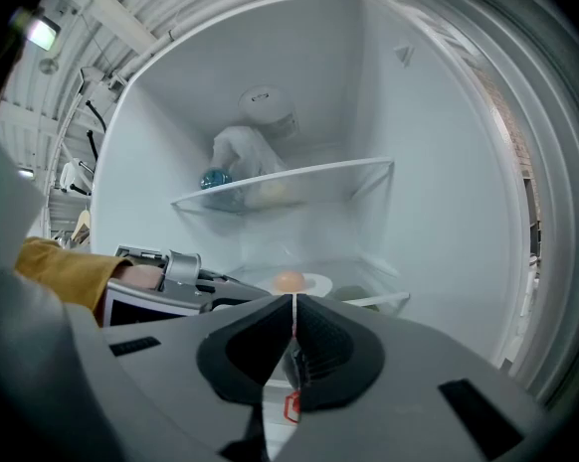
**Question:** What's the 3D distance the spot at pixel 249,251 to the spot at pixel 410,236, in inches?
**Answer:** Best guess: 18.4 inches.

**Question:** Say how far the spot at pixel 316,185 is from the spot at pixel 255,263. [inches]
**Answer:** 13.2 inches or so.

**Question:** Estimate how far the spot at pixel 172,237 lies from the spot at pixel 283,90 in the physical scene. [inches]
**Answer:** Roughly 14.6 inches in a straight line.

**Question:** What depth does the camera see the spot at pixel 316,185 at, in inches?
**Answer:** Somewhere near 17.4 inches.

**Question:** how far behind the spot at pixel 410,236, depth-wise, is the spot at pixel 283,90, in inches?
**Answer:** The spot at pixel 283,90 sits 2.6 inches further back.

**Question:** What's the camera's distance to the spot at pixel 255,263, in inches?
**Answer:** It's about 20.3 inches away.

**Question:** The spot at pixel 394,128 and the spot at pixel 172,237: how much farther off is the second one, in inches?
**Answer:** The gap is 4.0 inches.

